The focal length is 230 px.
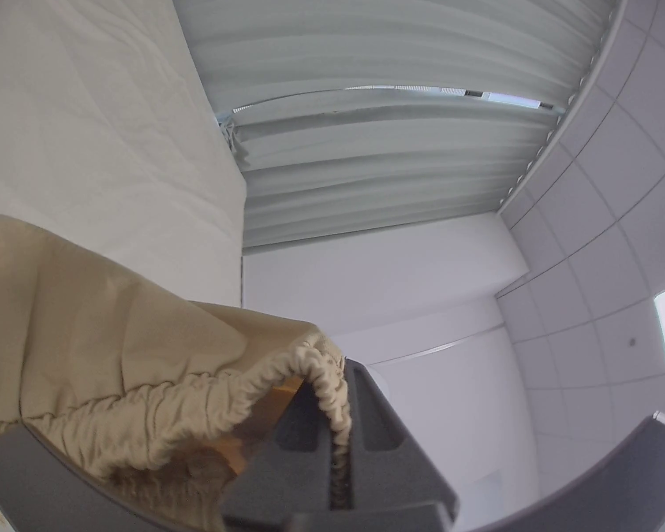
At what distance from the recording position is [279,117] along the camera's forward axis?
105.9 cm

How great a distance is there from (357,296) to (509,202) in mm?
1973

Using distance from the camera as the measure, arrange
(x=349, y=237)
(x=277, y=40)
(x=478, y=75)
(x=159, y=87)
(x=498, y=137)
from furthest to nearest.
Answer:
(x=349, y=237) > (x=498, y=137) > (x=478, y=75) > (x=277, y=40) > (x=159, y=87)

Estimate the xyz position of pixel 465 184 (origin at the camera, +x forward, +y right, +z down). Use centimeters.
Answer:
(176.0, 118.3, -70.1)

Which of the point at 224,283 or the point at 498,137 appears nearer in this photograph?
the point at 224,283

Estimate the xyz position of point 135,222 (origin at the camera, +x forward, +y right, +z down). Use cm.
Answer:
(43.1, -46.9, -9.3)

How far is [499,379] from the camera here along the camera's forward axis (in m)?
2.275

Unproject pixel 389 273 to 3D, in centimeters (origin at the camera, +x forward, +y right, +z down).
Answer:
(211.3, 53.4, 7.0)

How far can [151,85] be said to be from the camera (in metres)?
0.437

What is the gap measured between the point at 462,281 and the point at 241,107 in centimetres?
228.3

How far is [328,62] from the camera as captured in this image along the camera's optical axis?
82.0cm

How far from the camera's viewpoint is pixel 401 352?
2.402m

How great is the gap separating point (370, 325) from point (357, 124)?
186.0cm

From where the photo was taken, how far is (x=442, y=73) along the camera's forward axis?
0.902 m

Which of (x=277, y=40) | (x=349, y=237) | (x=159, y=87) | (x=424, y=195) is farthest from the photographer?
(x=349, y=237)

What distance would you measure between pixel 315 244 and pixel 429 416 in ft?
7.331

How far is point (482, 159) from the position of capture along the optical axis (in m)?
1.502

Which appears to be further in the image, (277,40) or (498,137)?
(498,137)

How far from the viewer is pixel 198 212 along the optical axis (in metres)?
0.765

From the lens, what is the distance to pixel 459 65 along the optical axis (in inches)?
33.54

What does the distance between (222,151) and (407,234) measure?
5.871 ft

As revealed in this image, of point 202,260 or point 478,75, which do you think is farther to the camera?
point 478,75

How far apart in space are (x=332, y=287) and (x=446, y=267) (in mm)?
1125
